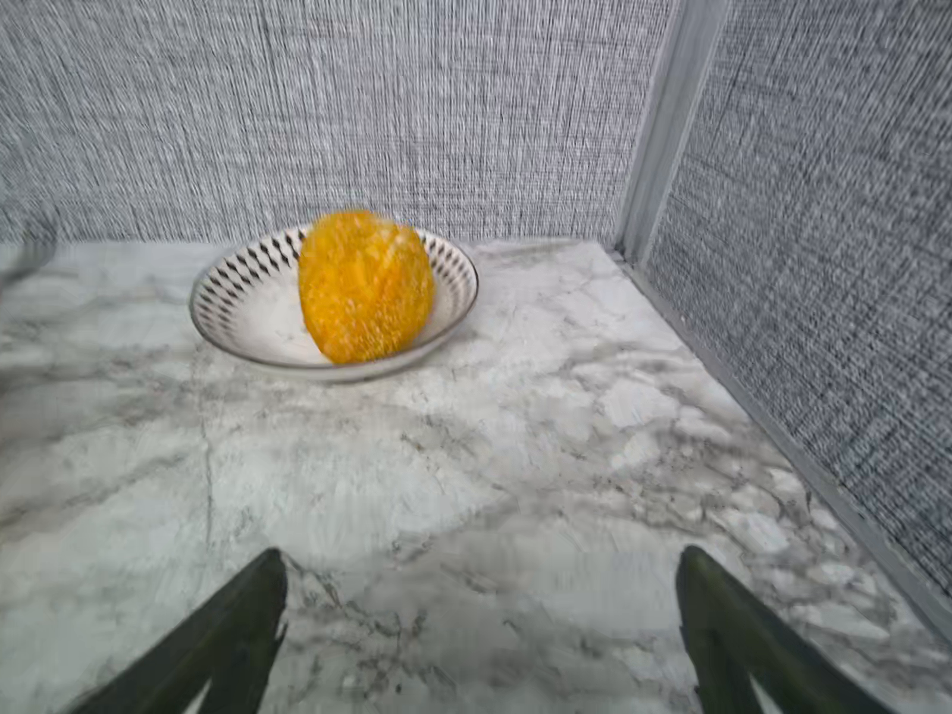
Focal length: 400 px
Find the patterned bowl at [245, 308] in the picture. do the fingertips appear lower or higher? lower
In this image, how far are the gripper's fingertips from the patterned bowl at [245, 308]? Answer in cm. 29.3
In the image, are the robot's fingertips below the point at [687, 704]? no
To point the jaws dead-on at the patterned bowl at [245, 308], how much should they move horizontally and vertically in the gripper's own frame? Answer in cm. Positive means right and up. -18.6, -2.5
